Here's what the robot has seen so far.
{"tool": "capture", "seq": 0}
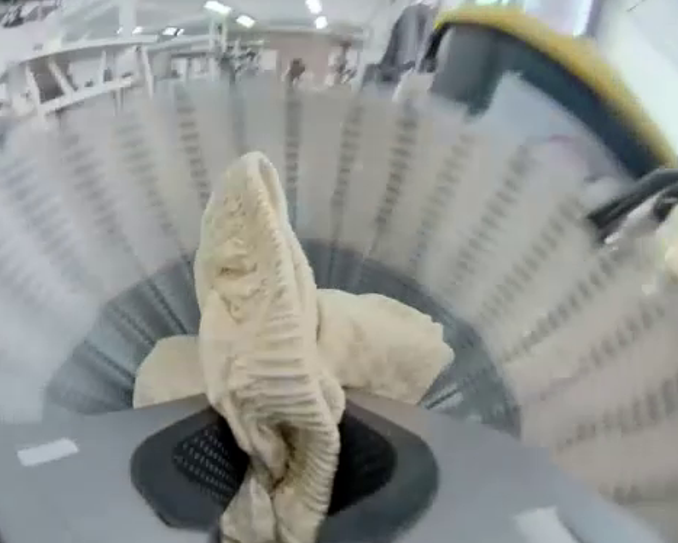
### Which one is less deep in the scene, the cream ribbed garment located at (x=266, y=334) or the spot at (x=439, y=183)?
cream ribbed garment located at (x=266, y=334)

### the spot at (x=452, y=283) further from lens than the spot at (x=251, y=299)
Yes

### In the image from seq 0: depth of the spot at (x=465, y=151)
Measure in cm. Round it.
14

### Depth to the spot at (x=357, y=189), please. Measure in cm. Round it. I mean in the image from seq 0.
19

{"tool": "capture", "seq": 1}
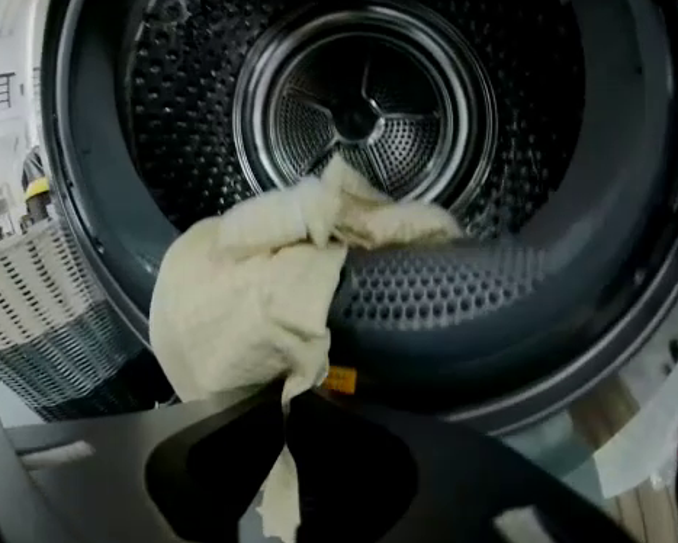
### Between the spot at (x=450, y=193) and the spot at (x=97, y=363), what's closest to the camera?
spot at (x=97, y=363)

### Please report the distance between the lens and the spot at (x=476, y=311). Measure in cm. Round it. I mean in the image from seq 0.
18

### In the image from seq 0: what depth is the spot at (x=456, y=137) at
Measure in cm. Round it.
14

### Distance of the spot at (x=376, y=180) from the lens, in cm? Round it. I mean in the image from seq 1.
49

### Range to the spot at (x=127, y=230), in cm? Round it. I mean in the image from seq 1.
14

